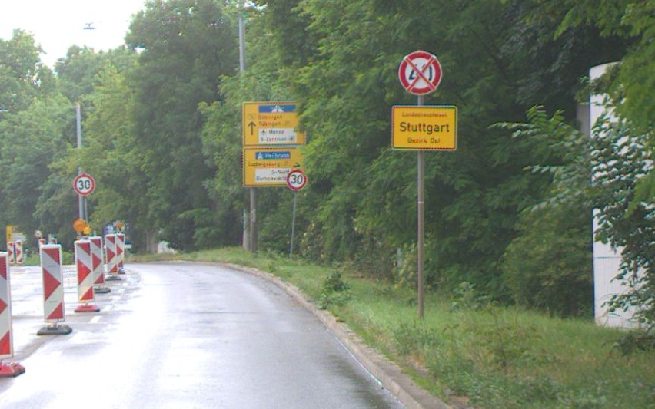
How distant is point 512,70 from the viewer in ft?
168

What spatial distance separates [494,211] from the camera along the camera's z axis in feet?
155

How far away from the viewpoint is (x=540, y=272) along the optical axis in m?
43.7

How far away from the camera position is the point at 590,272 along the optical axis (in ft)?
142
